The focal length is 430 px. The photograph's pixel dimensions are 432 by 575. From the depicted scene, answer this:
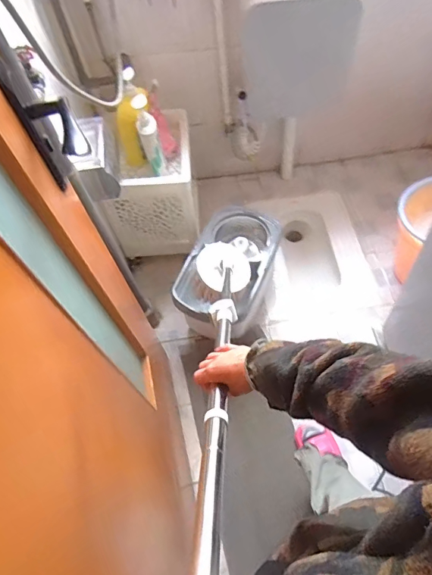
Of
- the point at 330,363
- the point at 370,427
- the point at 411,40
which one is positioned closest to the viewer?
the point at 370,427

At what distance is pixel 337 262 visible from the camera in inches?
71.47

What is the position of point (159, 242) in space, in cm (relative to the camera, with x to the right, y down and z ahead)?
(-21.3, -17.5, 175.7)

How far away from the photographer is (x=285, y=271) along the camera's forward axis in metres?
1.801

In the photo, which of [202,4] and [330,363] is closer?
[330,363]

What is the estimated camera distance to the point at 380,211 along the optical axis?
74.51 inches

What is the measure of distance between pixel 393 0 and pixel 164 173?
0.982 m

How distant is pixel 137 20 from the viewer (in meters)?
1.398

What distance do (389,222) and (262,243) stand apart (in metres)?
0.629

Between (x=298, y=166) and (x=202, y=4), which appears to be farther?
(x=298, y=166)

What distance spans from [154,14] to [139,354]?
3.486 ft

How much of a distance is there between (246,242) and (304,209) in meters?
0.501

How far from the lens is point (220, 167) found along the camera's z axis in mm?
1959

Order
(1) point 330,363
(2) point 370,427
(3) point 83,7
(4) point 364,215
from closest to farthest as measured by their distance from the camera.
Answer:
1. (2) point 370,427
2. (1) point 330,363
3. (3) point 83,7
4. (4) point 364,215

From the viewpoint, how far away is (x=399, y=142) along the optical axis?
76.24 inches

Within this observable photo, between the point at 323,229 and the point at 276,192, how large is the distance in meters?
0.295

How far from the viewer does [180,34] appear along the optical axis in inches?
57.53

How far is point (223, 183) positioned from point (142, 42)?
2.329 feet

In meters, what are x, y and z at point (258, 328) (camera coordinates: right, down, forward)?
(0.161, 0.151, 1.553)

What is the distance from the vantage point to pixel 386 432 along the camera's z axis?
1.211 ft

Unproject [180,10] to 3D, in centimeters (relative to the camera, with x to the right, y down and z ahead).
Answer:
(-10.2, -86.3, 139.4)

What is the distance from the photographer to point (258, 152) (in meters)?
1.921
